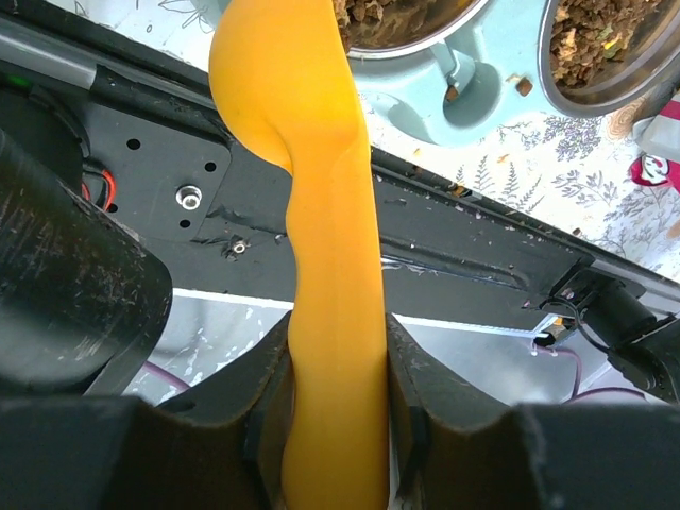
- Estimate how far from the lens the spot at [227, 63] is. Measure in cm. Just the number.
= 13
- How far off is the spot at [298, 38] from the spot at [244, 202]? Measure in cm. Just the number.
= 17
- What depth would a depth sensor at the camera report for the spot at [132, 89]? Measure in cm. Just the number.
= 22
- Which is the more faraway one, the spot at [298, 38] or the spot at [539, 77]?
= spot at [539, 77]
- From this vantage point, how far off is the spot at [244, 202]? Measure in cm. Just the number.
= 28
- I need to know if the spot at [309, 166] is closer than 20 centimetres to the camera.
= Yep.
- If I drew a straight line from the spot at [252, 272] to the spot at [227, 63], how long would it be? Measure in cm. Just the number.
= 20
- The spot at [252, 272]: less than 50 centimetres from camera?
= Yep.
